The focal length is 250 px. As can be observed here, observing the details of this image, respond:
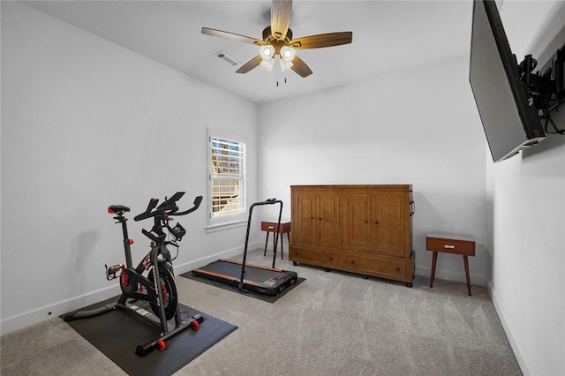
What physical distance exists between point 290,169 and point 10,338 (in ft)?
13.8

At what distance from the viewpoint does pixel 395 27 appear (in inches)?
113

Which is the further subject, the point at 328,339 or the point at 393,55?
the point at 393,55

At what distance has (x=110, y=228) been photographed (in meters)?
3.08

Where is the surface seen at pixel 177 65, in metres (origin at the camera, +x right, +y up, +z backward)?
(-1.54, 1.80, -3.74)

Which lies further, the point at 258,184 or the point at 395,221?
the point at 258,184

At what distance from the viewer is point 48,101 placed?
2621 millimetres

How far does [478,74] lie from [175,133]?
143 inches

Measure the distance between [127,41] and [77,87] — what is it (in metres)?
0.83

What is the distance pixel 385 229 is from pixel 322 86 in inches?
106

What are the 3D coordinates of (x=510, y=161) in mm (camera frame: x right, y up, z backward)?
(1967, 232, -2193)

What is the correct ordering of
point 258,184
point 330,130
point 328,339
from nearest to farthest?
point 328,339
point 330,130
point 258,184

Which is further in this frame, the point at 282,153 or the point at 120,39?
the point at 282,153

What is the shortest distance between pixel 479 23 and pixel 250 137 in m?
4.26

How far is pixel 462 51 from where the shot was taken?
11.1 ft

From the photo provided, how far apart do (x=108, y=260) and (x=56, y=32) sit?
256 cm

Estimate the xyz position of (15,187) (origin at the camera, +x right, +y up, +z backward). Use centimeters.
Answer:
(-254, 0, -242)

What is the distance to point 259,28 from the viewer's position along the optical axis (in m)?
2.87

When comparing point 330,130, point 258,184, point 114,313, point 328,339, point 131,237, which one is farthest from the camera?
point 258,184

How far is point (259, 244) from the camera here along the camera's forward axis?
547 cm

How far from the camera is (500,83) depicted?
4.37 ft

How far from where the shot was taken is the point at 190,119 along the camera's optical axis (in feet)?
13.4

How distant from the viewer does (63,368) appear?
1.90 metres
